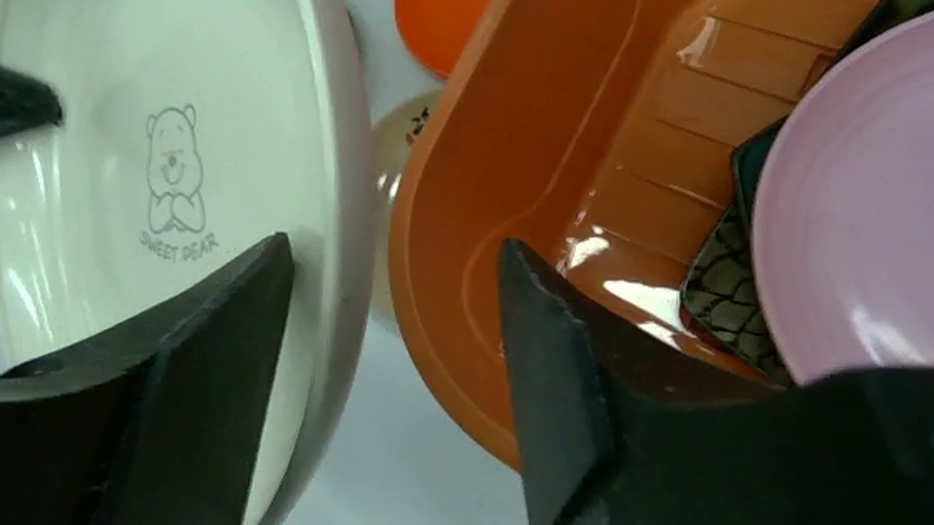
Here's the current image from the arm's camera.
From the camera, how far is the dark floral plate at pixel (x=732, y=271)? Reply in plain English. Answer: 280 mm or so.
the depth at the pink plate at pixel (x=874, y=188)? Reply in plain English. Answer: Its depth is about 240 mm.
Sideways distance, fingertips to the dark floral plate at pixel (x=732, y=271)? Reply in plain English. Answer: Around 139 mm to the right.
